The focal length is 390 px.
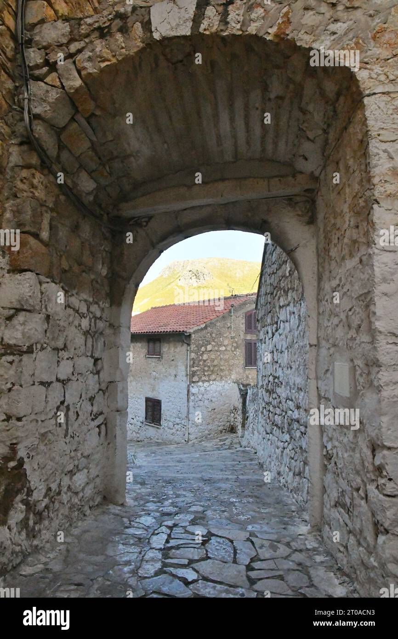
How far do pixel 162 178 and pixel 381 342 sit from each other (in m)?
2.28

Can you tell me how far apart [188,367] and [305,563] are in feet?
36.2

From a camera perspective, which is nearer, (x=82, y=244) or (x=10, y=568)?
(x=10, y=568)

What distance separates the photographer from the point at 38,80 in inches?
88.7

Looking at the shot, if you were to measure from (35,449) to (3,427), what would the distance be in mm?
306

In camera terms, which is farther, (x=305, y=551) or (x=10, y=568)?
(x=305, y=551)

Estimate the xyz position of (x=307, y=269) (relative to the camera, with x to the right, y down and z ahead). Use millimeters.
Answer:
(882, -406, 3137)

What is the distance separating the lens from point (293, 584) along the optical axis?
216cm

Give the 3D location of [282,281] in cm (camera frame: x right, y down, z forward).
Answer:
(100, -46, 461)

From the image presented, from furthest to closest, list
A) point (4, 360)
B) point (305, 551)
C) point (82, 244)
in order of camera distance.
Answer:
point (82, 244)
point (305, 551)
point (4, 360)

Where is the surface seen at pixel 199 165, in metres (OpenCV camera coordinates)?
(0.00, -1.26, 3.15)

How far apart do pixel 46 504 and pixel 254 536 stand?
150 centimetres

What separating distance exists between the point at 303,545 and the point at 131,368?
42.4 feet

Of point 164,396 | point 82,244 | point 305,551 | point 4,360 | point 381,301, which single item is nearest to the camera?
point 381,301

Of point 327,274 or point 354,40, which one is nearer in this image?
point 354,40

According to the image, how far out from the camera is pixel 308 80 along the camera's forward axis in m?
2.19

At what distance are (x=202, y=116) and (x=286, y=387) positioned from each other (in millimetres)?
2865

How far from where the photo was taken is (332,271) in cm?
265

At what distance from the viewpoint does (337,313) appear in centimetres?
250

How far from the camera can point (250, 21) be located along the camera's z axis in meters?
2.04

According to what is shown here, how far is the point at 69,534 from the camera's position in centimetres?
268

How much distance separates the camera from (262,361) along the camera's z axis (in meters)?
6.16

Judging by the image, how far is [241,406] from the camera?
11695 millimetres
